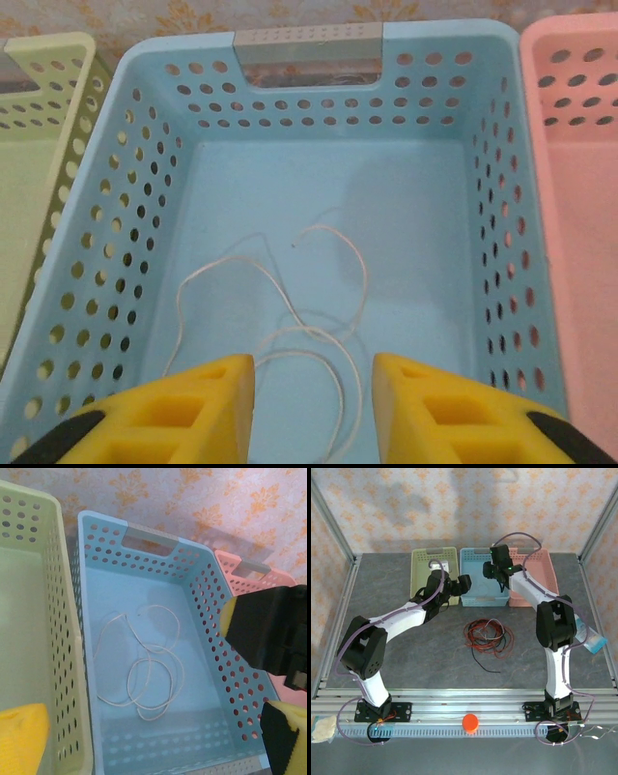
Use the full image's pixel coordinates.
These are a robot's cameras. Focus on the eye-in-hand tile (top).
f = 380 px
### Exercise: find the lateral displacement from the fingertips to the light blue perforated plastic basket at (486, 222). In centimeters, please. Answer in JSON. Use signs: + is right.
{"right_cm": 9.2}

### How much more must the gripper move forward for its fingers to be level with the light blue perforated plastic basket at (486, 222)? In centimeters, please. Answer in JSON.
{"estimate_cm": 11.1}

